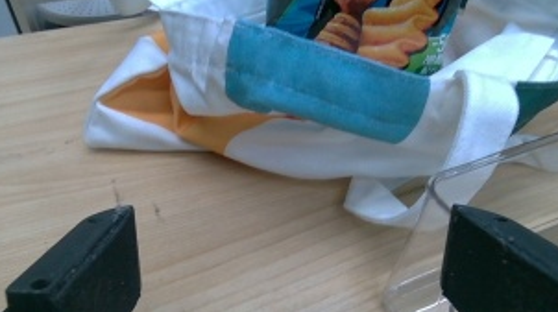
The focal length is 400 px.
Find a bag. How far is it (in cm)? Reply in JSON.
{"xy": [226, 87], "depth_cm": 19.2}
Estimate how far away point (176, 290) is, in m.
0.206
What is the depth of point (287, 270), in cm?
21.6
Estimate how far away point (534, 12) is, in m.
0.306
